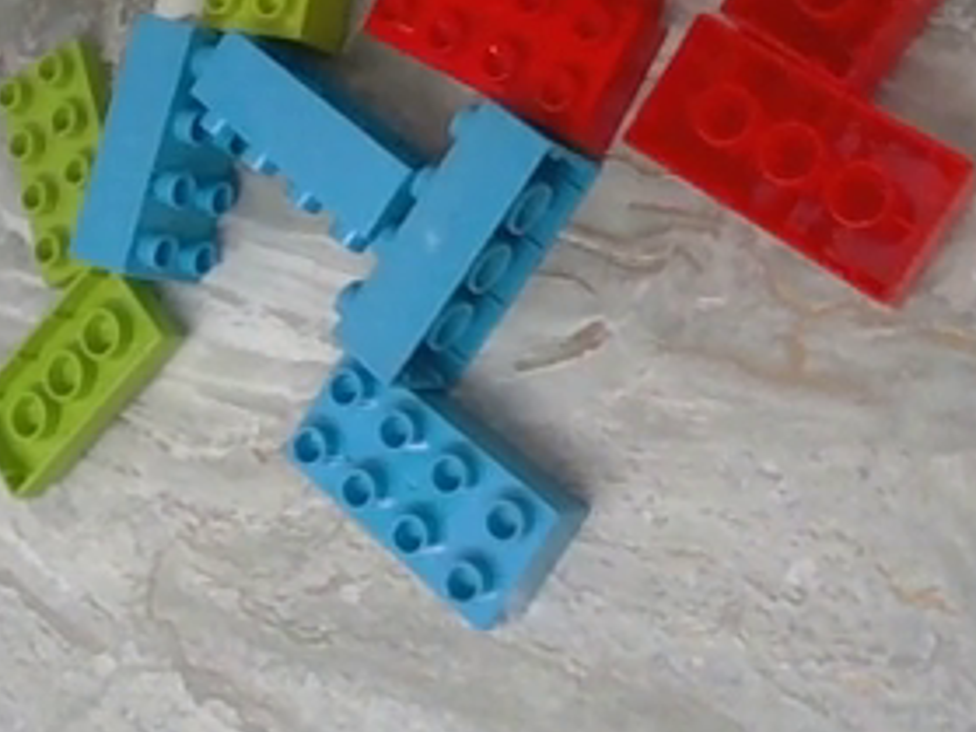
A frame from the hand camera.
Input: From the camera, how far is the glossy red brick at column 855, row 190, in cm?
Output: 26.5
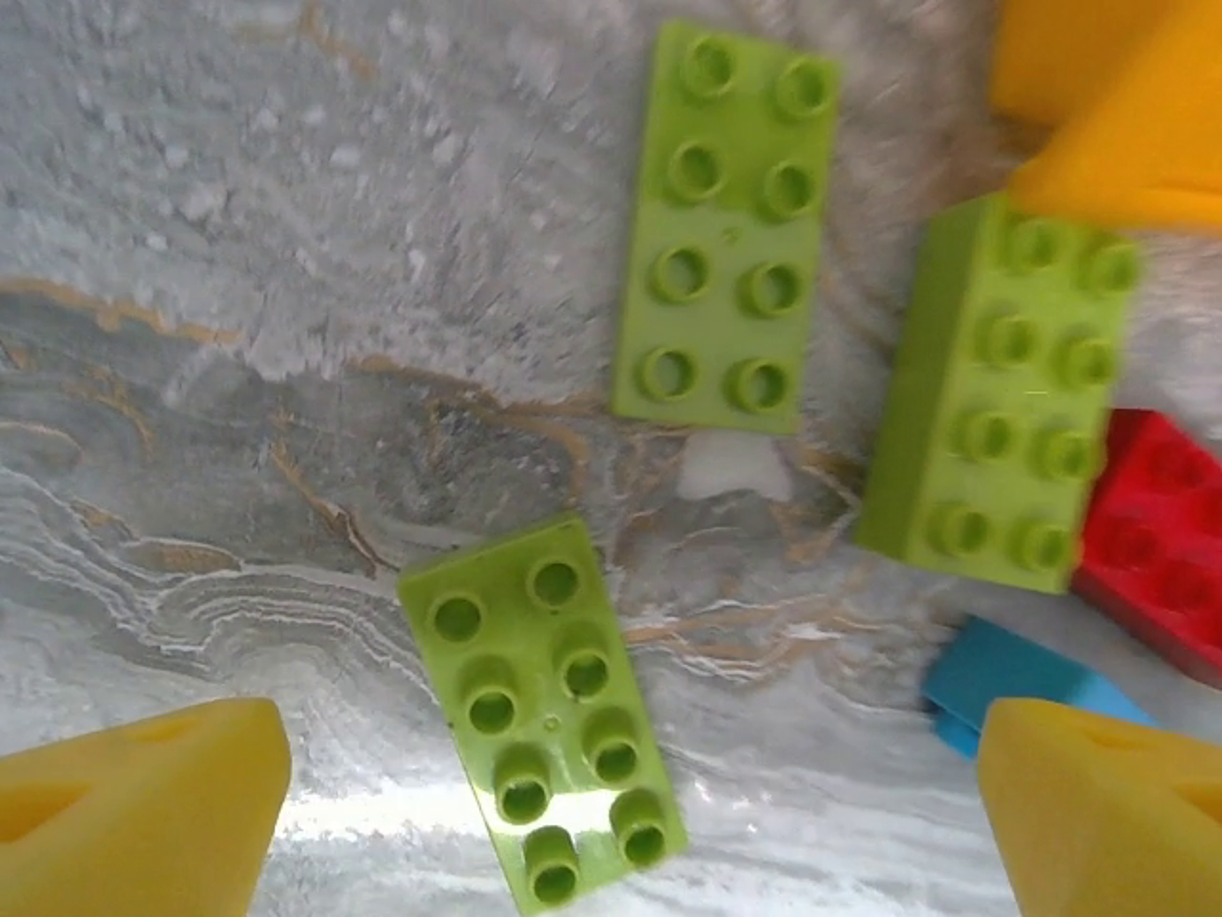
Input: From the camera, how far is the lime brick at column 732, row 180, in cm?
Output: 12.2
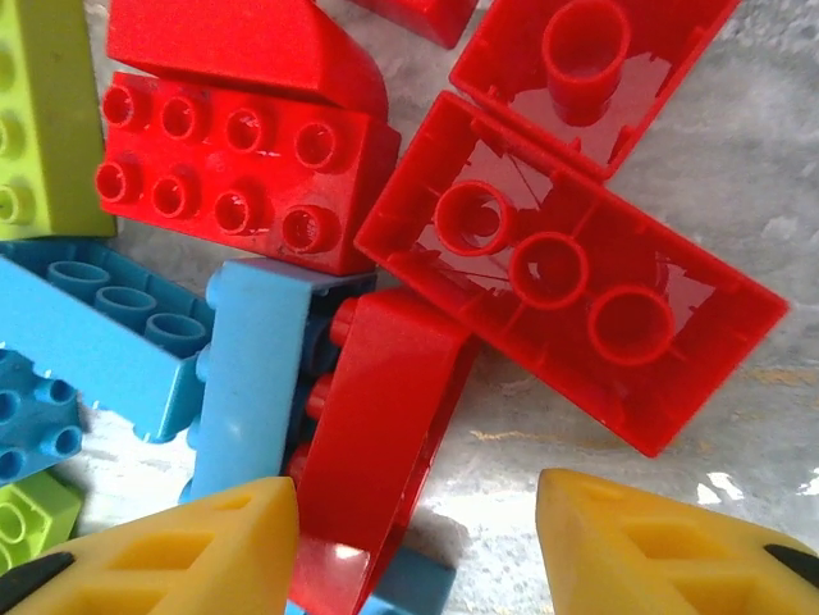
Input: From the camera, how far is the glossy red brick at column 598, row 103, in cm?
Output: 8.5
